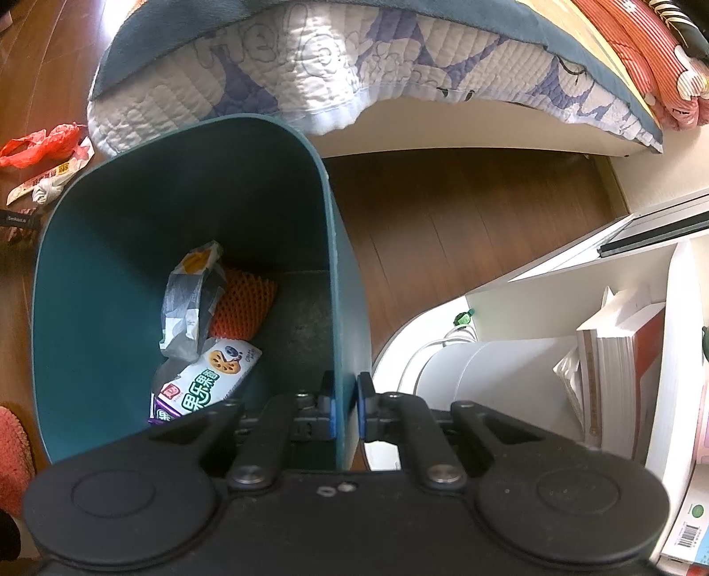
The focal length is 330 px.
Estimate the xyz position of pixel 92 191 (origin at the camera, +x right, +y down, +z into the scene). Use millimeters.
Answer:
(-146, -62, 139)

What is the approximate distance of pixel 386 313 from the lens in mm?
499

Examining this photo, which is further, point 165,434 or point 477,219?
point 477,219

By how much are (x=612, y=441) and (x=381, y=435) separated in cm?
21.2

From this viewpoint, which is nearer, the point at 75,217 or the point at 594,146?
the point at 75,217

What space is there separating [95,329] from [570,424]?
0.386 meters

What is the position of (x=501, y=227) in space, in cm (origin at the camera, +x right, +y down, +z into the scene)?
(32.6, -15.4, 63.8)

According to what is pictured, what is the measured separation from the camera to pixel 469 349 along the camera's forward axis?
16.79 inches

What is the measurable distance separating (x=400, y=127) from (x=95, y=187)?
278 millimetres

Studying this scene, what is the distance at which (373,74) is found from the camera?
0.568 feet

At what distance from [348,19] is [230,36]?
65mm

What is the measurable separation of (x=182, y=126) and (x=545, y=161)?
0.953 meters

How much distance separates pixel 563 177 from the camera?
806mm

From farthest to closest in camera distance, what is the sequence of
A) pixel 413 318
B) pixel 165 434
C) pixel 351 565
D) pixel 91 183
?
pixel 413 318 > pixel 91 183 > pixel 165 434 > pixel 351 565

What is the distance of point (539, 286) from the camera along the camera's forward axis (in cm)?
40.7

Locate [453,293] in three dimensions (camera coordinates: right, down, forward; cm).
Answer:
(18.5, -1.2, 55.7)

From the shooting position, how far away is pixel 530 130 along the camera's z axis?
393mm

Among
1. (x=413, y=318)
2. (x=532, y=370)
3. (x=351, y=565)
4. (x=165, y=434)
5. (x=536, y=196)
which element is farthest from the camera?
(x=536, y=196)

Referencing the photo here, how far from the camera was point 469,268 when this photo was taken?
0.582 meters

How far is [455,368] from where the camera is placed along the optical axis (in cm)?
40.9

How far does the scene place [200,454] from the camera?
0.191 ft

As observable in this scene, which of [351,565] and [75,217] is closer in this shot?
[351,565]

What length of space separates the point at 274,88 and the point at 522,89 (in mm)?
236
